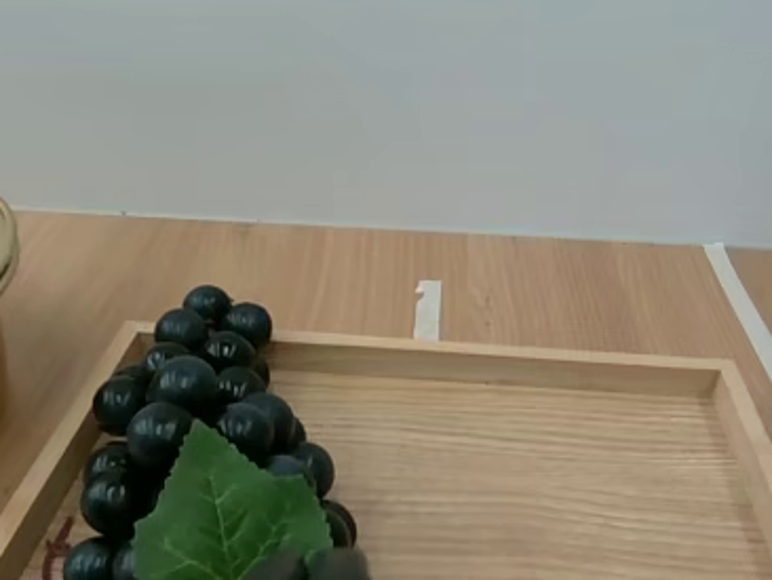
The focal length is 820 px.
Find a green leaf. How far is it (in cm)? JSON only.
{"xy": [224, 513], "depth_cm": 22.3}
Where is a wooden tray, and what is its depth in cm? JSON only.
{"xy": [595, 559], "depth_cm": 27.3}
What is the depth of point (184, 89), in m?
0.45
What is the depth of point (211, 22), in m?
0.42
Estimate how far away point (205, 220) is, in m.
0.49
